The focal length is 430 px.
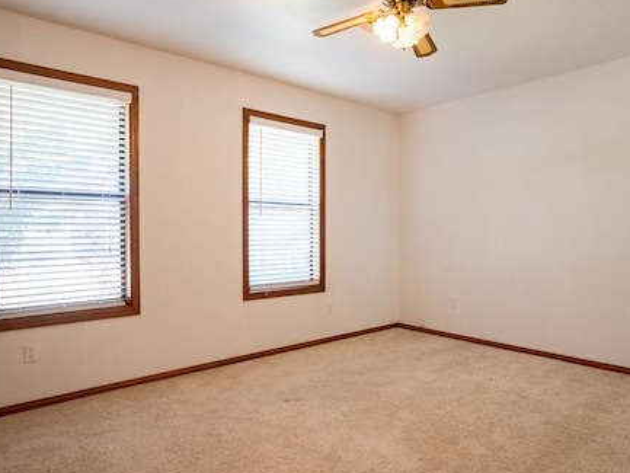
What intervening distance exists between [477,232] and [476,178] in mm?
574

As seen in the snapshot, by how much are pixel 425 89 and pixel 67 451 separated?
13.2 ft

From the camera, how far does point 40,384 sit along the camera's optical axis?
310 centimetres

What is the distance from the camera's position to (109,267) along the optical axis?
11.3 feet

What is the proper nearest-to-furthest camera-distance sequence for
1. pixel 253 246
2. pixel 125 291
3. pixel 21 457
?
pixel 21 457, pixel 125 291, pixel 253 246

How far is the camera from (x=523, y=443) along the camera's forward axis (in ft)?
7.57

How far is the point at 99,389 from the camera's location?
10.8 feet

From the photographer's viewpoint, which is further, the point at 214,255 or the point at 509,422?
the point at 214,255

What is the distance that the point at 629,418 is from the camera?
2.55 meters

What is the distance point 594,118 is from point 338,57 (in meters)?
2.28

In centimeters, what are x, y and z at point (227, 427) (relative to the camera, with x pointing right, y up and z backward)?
(-51, -114, -266)

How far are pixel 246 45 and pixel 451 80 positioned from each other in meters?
1.91

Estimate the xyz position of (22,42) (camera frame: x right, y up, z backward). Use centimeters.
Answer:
(-191, 128, -306)

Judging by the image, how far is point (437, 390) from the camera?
123 inches

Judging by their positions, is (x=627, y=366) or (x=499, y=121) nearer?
(x=627, y=366)

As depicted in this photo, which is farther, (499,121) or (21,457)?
(499,121)

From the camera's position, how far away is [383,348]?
14.1 feet

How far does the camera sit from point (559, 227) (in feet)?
12.5

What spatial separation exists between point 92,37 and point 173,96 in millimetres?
656

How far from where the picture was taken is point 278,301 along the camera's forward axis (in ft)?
14.1

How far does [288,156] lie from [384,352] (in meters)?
2.15

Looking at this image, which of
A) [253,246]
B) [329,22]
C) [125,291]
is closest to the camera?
[329,22]

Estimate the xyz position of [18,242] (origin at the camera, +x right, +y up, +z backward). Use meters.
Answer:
(-1.95, -0.04, -3.08)
